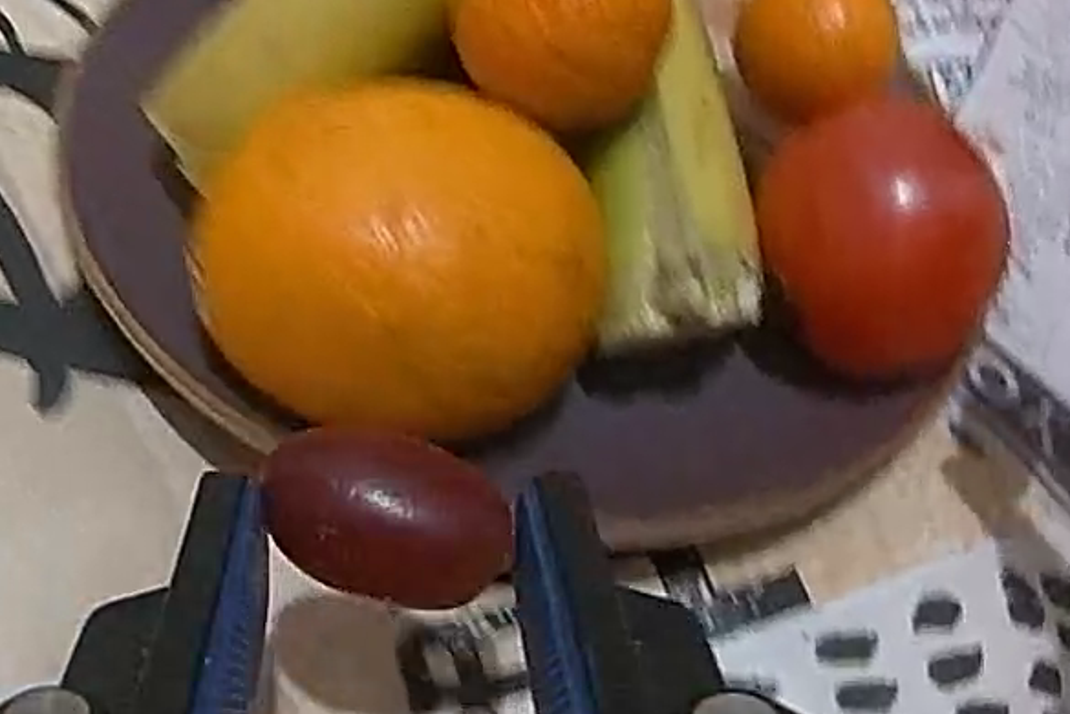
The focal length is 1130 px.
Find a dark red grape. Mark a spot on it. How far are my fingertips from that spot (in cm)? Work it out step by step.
Where the fingertips would meet: at (395, 514), depth ~ 13.1 cm
Dark red grape: at (388, 517), depth ~ 11.5 cm
Forward = object depth - fingertip depth = 11.5 - 13.1 = -1.6 cm
Right of the fingertips ~ -0.1 cm
Down from the fingertips ~ -0.4 cm
Straight-line distance = sqrt(forward**2 + right**2 + down**2) = sqrt((-1.6)**2 + (-0.1)**2 + (-0.4)**2) = 1.7 cm
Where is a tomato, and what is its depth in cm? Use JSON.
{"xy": [882, 233], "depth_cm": 17.3}
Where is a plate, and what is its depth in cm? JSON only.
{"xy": [123, 160], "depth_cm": 20.9}
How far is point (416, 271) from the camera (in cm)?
15.5
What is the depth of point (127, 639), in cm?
9.0
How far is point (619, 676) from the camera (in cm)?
8.4
